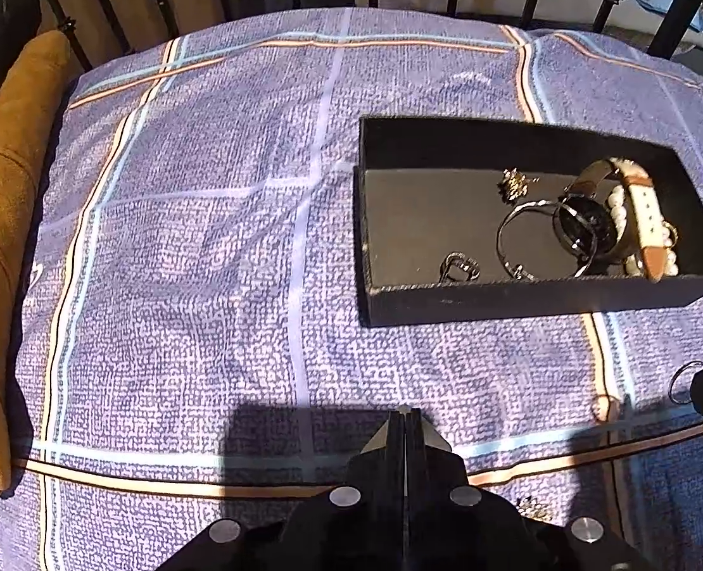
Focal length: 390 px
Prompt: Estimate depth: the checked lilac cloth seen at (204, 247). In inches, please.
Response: 7.9 in

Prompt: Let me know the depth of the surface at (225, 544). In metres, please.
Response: 0.063 m

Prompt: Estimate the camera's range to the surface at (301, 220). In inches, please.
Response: 7.9 in

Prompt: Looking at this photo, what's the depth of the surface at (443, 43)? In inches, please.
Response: 10.7 in

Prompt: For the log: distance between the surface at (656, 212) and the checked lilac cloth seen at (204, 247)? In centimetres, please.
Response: 22.8 cm

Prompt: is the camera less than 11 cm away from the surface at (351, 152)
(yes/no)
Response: no

